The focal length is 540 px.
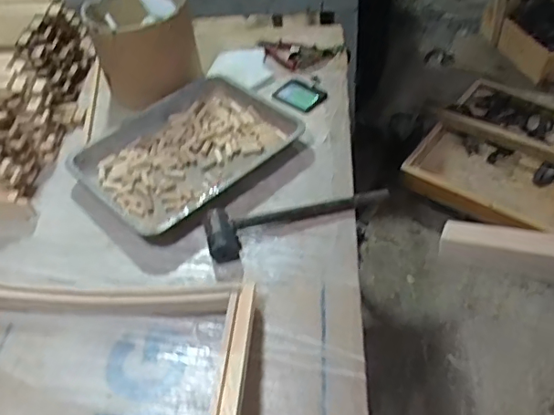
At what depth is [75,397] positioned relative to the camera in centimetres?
75.6

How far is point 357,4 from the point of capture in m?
1.662

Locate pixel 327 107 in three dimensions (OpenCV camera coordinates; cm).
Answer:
(10.6, -21.0, 113.3)

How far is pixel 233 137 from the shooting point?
3.529 ft

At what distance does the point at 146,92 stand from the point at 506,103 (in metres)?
1.401

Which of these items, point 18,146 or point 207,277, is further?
point 18,146

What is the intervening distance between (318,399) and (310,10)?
127.3 centimetres

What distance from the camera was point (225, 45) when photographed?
54.74 inches

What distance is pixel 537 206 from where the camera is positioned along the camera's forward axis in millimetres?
1691

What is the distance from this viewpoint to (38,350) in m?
0.810

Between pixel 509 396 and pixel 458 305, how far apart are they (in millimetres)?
298

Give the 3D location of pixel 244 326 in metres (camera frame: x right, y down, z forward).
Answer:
(-0.046, 0.167, 0.750)

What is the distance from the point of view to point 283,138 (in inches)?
41.97

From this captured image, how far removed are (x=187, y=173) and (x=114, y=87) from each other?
0.281 m

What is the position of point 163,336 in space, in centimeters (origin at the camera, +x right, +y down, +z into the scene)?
(-17.0, 19.4, 81.1)

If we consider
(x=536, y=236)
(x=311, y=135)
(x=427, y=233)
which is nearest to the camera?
(x=536, y=236)

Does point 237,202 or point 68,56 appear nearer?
point 237,202

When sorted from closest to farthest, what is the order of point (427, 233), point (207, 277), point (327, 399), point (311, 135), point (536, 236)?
point (536, 236), point (327, 399), point (207, 277), point (311, 135), point (427, 233)

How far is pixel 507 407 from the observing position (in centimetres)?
146.8

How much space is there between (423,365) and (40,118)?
1.220 m

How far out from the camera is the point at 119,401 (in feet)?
2.451

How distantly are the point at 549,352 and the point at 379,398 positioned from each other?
506 millimetres

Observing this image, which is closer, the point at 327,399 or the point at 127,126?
the point at 327,399
